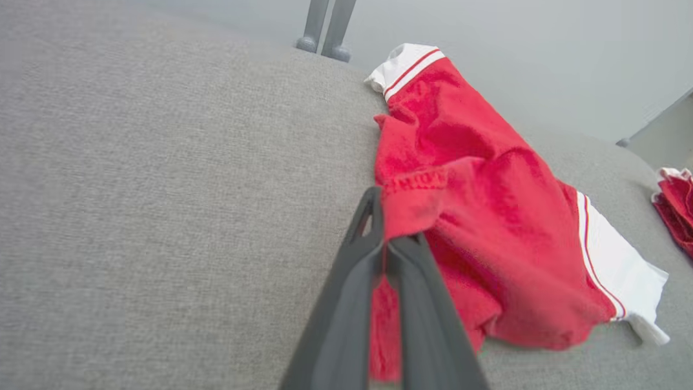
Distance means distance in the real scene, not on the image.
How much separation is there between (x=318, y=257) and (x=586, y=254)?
0.871 ft

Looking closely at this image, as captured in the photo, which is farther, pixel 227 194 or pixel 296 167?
pixel 296 167

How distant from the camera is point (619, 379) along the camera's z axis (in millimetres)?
235

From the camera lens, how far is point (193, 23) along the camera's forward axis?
35.2cm

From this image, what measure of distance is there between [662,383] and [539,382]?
0.481 feet

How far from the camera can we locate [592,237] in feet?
1.011

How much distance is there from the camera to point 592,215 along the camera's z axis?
1.071ft

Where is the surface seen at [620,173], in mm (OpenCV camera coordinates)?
(432, -33, 453)

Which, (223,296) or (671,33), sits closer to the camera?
(223,296)

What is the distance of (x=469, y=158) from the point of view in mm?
265

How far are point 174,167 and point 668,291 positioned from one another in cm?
50.6

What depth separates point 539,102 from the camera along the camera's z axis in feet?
2.578

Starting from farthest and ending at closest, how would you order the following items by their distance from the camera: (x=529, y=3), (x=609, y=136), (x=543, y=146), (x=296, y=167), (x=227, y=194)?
(x=609, y=136)
(x=529, y=3)
(x=543, y=146)
(x=296, y=167)
(x=227, y=194)

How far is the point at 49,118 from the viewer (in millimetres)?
225

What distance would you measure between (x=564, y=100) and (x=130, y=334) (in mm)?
982

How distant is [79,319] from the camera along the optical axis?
16.8 cm

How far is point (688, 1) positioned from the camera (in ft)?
1.862

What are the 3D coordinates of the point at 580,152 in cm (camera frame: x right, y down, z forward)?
(35.7, -6.4, 44.5)

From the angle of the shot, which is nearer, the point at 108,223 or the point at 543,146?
the point at 108,223

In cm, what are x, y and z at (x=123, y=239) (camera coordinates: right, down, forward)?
(-13.1, 2.6, 19.4)

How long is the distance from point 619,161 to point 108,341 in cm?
67.4

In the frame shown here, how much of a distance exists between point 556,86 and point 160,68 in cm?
85.5

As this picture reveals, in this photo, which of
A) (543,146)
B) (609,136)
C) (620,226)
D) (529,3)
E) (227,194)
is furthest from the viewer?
(609,136)
